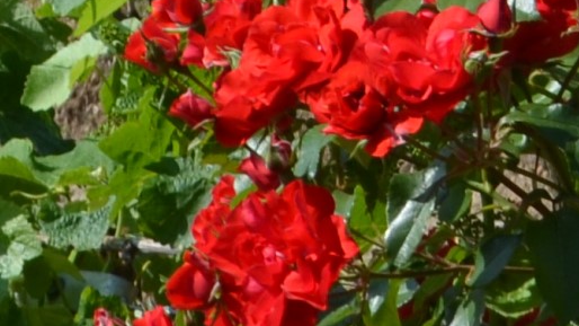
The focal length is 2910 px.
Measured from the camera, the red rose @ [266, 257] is 46 inches away.
